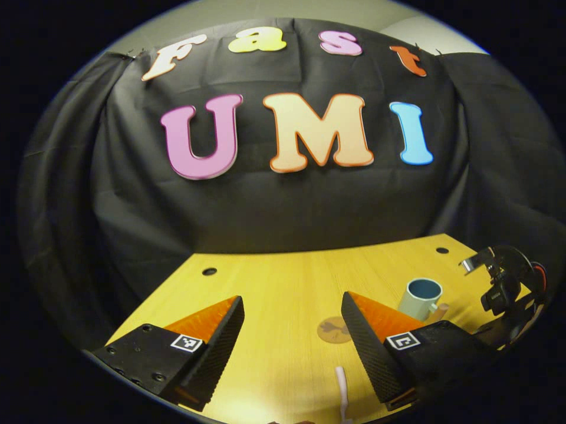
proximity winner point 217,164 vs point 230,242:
point 217,164
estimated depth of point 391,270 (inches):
17.9
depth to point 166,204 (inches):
22.5
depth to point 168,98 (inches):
19.1
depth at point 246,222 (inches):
24.2
